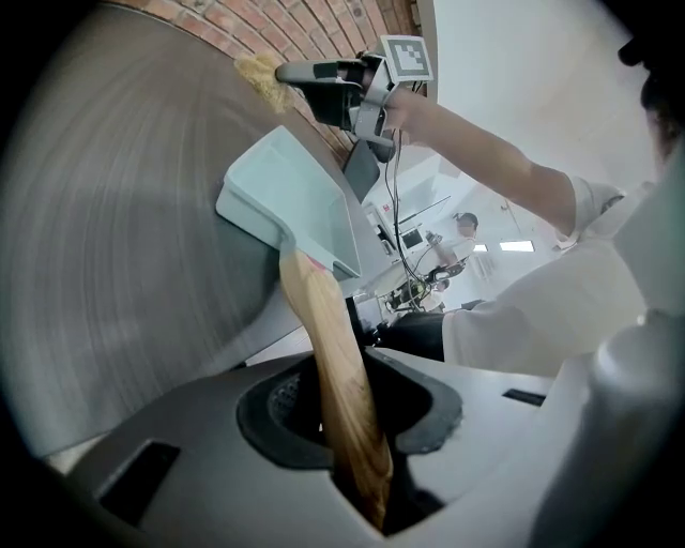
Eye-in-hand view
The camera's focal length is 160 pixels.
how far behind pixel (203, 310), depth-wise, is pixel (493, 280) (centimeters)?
317 centimetres

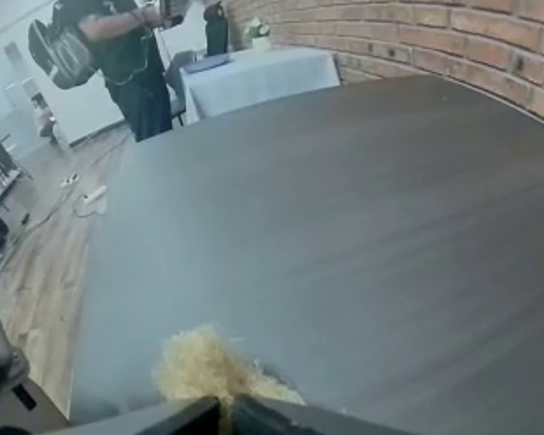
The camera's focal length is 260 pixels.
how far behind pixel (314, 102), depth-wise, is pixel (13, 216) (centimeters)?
173 centimetres

